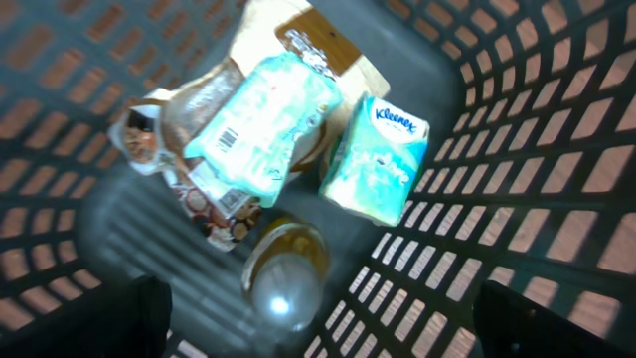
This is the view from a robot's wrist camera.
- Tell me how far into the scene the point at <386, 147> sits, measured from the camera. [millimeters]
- Roughly 206mm.
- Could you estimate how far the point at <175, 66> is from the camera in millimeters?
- Roughly 266mm.
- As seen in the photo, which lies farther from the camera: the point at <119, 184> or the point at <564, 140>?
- The point at <119, 184>.
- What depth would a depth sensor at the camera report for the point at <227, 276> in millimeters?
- Roughly 293mm.
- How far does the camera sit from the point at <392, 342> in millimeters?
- Roughly 196mm.
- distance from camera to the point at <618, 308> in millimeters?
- Roughly 110mm.
